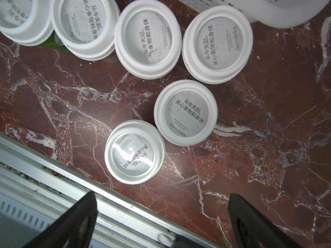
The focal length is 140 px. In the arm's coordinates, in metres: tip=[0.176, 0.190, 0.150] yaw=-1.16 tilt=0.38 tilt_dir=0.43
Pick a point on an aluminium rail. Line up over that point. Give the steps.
Aluminium rail: at (31, 172)
Where the gripper would land: (163, 162)
Offset right in the picture ≈ -0.233 m
Offset up in the picture ≈ -0.047 m
Picture right, in the arm's axes = (cos(yaw), sin(yaw)) = (cos(-1.16), sin(-1.16)) = (0.399, -0.917)
Picture up, in the arm's axes = (-sin(yaw), cos(yaw)) = (0.917, 0.399)
Move = offset right * picture right + offset up * picture up = -0.233 * (0.399, -0.917) + (-0.047) * (0.917, 0.399) = (-0.136, 0.195) m
Goal = tip + move = (0.176, 0.190) + (-0.136, 0.195) = (0.040, 0.385) m
Length of the move = sqrt((-0.136)^2 + 0.195^2) = 0.238 m
Lined up before the move (within 0.02 m)? 0.238 >= 0.02, so no
